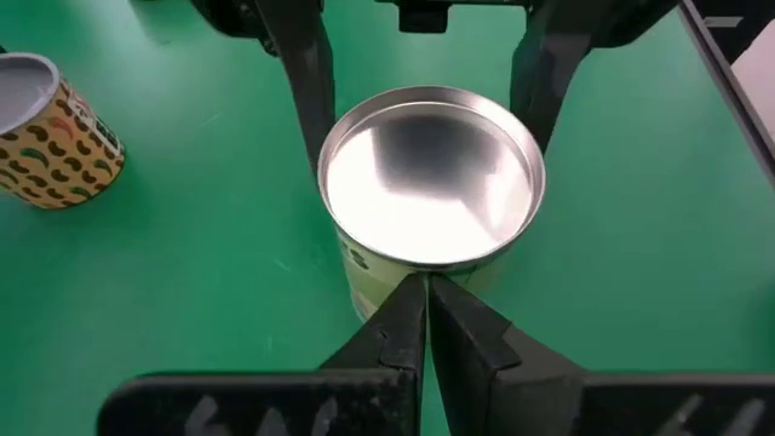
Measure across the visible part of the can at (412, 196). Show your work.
True span: about 6.3 cm
Opposite edges: (331, 216), (542, 165)
Span in pixels = sqrt((542 - 331)^2 + (216 - 165)^2) = 217 px
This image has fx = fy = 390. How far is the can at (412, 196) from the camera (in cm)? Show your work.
Distance = focal length * true span / span in pixels = 390 * 6.3 / 217 = 11.3 cm
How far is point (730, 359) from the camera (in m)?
0.177
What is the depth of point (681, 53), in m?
0.292
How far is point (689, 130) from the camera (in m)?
0.250
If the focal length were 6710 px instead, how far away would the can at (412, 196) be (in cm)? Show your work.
Distance = focal length * true span / span in pixels = 6710 * 6.3 / 217 = 194.8 cm
